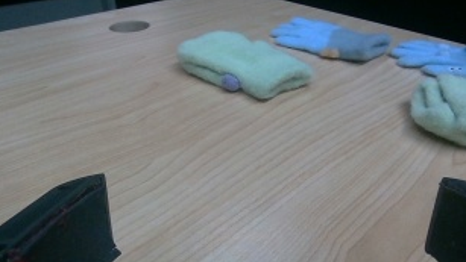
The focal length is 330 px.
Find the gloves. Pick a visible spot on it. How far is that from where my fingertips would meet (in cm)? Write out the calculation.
Where the fingertips would meet: pixel (266, 199), depth ~ 11.4 cm
Gloves: pixel (243, 64), depth ~ 27.6 cm
Ahead = object depth - fingertip depth = 27.6 - 11.4 = 16.2 cm
Right of the fingertips ~ -0.5 cm
Down from the fingertips ~ -10.2 cm
Total distance = sqrt(ahead**2 + right**2 + down**2) = sqrt(16.2**2 + (-0.5)**2 + (-10.2)**2) = 19.2 cm
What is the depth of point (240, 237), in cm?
16.0
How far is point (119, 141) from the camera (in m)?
0.220
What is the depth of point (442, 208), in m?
0.087
